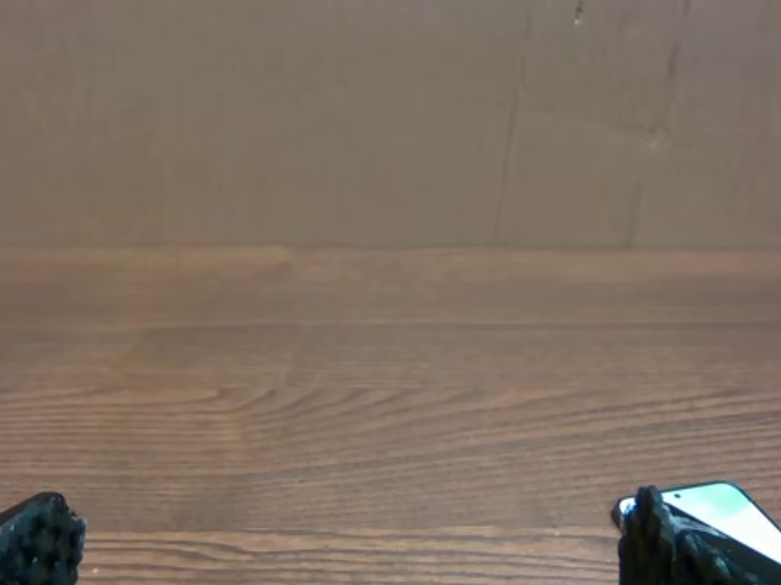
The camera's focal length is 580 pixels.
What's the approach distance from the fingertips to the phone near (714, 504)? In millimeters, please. Depth-wise, along the approach, the phone near (714, 504) lies in front of the fingers by 164mm.
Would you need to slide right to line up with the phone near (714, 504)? yes
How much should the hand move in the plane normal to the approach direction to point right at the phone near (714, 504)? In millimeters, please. To line the gripper up with the phone near (714, 504) in its own frame, it should move 193mm to the right and 152mm down.
